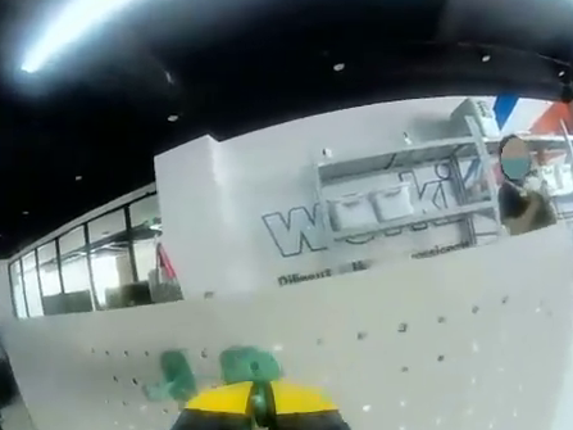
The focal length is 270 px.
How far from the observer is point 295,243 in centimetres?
265.4

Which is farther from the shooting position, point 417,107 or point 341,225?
point 417,107

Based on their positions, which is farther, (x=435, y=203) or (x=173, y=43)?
(x=435, y=203)

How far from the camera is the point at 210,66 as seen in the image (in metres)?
1.925

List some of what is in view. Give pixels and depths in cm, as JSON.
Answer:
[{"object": "green hook", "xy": [249, 366], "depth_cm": 14.9}]

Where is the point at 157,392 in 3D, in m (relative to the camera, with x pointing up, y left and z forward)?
(-0.134, 0.098, 0.158)

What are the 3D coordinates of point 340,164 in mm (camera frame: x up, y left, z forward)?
(408, -436, 2146)

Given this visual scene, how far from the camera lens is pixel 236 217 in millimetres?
2776

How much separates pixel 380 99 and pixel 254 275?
2343 millimetres

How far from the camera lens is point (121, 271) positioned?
3.567 meters

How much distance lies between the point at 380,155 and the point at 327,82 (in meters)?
0.901

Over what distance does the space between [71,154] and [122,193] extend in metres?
1.370

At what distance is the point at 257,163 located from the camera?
2.850 meters

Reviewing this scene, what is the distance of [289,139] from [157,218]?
2.200 metres

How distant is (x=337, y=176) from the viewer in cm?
247.0

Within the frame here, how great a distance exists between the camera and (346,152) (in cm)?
268.7

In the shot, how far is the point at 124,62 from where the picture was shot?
1568 millimetres

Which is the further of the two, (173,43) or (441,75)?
(441,75)
